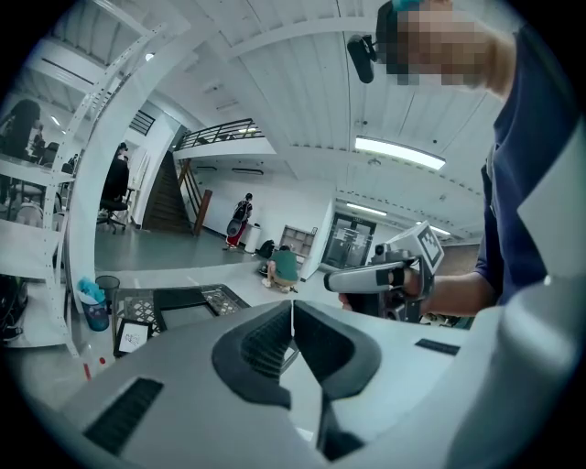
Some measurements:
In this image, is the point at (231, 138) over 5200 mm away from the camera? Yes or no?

No

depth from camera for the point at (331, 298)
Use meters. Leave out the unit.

2.907

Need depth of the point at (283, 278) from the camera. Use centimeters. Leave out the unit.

236.5

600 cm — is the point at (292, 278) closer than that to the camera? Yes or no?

Yes

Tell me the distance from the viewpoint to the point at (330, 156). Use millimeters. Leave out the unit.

2395

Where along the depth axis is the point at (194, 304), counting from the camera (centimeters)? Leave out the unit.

44.4

